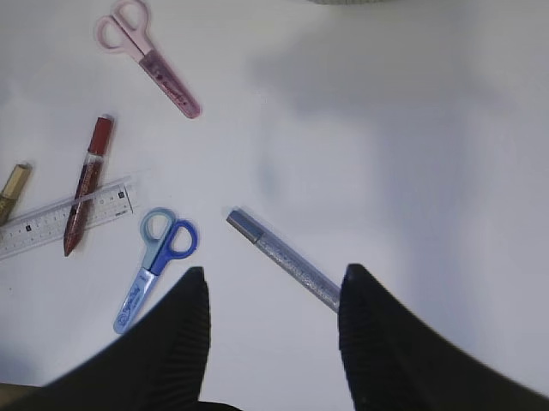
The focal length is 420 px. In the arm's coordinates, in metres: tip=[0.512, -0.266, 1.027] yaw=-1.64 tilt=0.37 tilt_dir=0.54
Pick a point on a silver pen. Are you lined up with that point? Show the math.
Silver pen: at (294, 265)
Where the gripper would land: (328, 186)
Error right in the picture ≈ -0.026 m
Error up in the picture ≈ -0.065 m
Picture right, in the arm's axes = (cos(yaw), sin(yaw)) = (cos(-1.64), sin(-1.64)) = (-0.069, -0.998)
Picture up, in the arm's axes = (-sin(yaw), cos(yaw)) = (0.998, -0.069)
Move = error right × picture right + error up × picture up = -0.026 × (-0.069, -0.998) + (-0.065) × (0.998, -0.069) = (-0.063, 0.030) m
New position = tip + move = (0.512, -0.266) + (-0.063, 0.030) = (0.449, -0.236) m
Length of the move = √((-0.063)² + 0.030²) = 0.070 m
Lined up (within 0.02 m)? 0.070 ≥ 0.02, so no
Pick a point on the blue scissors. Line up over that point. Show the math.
Blue scissors: at (160, 252)
Where the gripper would land: (328, 186)
Error right in the picture ≈ -0.147 m
Error up in the picture ≈ -0.061 m
Picture right, in the arm's axes = (cos(yaw), sin(yaw)) = (cos(-1.64), sin(-1.64)) = (-0.069, -0.998)
Picture up, in the arm's axes = (-sin(yaw), cos(yaw)) = (0.998, -0.069)
Move = error right × picture right + error up × picture up = -0.147 × (-0.069, -0.998) + (-0.061) × (0.998, -0.069) = (-0.051, 0.151) m
New position = tip + move = (0.512, -0.266) + (-0.051, 0.151) = (0.461, -0.115) m
Length of the move = √((-0.051)² + 0.151²) = 0.159 m
Already lined up (within 0.02 m)? 0.159 ≥ 0.02, so no
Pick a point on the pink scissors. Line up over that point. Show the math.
Pink scissors: at (135, 44)
Where the gripper would land: (328, 186)
Error right in the picture ≈ -0.172 m
Error up in the picture ≈ 0.121 m
Picture right, in the arm's axes = (cos(yaw), sin(yaw)) = (cos(-1.64), sin(-1.64)) = (-0.069, -0.998)
Picture up, in the arm's axes = (-sin(yaw), cos(yaw)) = (0.998, -0.069)
Move = error right × picture right + error up × picture up = -0.172 × (-0.069, -0.998) + 0.121 × (0.998, -0.069) = (0.133, 0.163) m
New position = tip + move = (0.512, -0.266) + (0.133, 0.163) = (0.645, -0.103) m
Length of the move = √(0.133² + 0.163²) = 0.210 m
Already lined up (within 0.02 m)? 0.210 ≥ 0.02, so no
